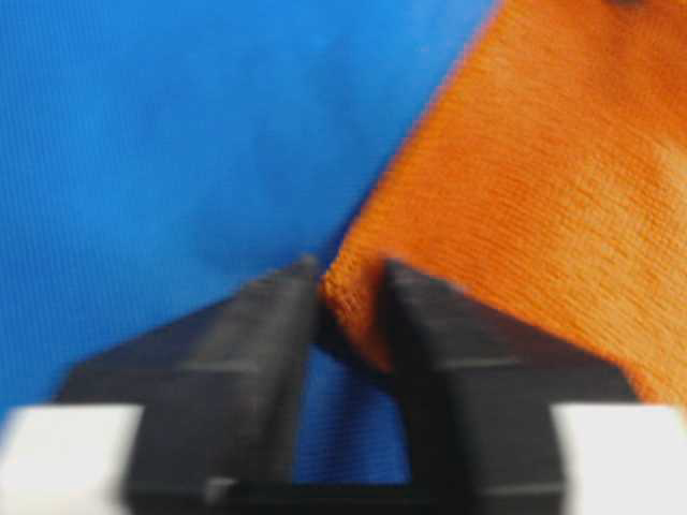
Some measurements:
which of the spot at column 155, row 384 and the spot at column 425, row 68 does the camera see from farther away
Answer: spot at column 425, row 68
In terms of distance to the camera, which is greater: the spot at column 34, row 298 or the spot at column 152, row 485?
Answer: spot at column 34, row 298
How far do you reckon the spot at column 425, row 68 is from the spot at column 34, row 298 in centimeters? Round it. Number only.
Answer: 12
